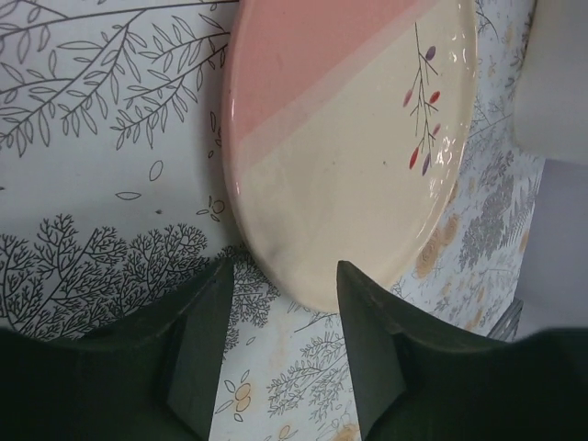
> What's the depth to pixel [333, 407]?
25.1 cm
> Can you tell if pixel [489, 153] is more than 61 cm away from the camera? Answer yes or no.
No
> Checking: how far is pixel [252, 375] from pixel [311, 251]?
7.0 cm
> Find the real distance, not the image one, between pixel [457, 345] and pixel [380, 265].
17.6 cm
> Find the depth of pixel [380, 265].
23.6 cm
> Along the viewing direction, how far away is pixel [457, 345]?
6.3 cm
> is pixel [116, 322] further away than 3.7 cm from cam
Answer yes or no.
Yes
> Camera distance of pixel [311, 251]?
18.2 cm
